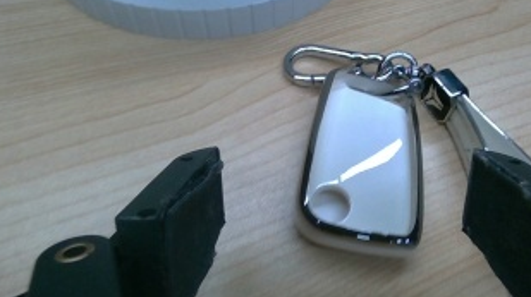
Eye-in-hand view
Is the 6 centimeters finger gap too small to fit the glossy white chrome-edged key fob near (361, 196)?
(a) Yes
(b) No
b
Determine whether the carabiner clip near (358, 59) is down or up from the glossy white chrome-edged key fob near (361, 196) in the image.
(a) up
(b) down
a
